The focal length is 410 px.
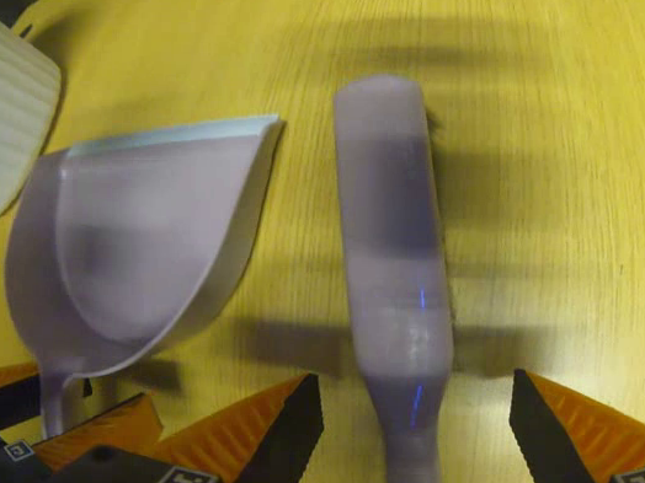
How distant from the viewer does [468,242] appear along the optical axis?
16.9 centimetres

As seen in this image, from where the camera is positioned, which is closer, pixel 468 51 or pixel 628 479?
pixel 628 479

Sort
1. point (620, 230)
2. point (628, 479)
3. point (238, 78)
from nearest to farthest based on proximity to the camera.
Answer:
point (628, 479)
point (620, 230)
point (238, 78)

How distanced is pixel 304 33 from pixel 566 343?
252 mm

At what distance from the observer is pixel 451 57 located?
189 mm

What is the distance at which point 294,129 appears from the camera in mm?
209

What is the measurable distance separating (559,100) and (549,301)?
0.12 m

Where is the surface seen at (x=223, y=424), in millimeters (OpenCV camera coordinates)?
(-34, 64, 108)

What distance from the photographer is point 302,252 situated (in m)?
0.20

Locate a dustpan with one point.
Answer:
(142, 237)

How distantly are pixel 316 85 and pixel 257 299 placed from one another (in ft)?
0.45

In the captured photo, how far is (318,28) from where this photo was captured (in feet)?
0.72

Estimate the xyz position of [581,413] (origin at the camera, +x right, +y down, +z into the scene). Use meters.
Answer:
(0.076, 0.062, 0.091)

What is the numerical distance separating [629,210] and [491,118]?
88 mm

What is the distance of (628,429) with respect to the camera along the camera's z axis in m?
0.07

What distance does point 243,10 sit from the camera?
24.7cm

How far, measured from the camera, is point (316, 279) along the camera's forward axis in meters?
0.19

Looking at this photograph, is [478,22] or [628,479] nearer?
[628,479]

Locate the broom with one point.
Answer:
[396,253]
